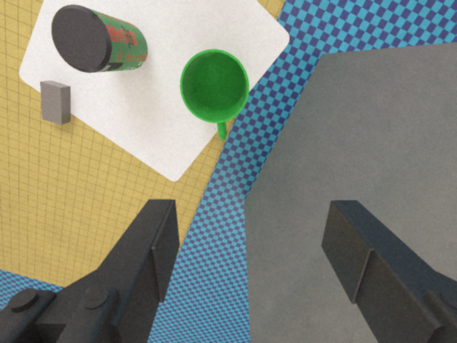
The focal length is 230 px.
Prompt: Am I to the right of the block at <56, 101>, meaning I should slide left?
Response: yes

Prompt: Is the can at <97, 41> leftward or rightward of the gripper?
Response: left

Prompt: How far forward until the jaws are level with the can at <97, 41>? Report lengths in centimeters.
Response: about 20.6 cm

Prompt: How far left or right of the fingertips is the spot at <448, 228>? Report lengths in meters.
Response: right: 0.286 m

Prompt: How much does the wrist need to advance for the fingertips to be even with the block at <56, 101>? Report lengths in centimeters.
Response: about 31.1 cm

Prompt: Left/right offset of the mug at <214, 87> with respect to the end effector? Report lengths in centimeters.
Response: left: 3.3 cm

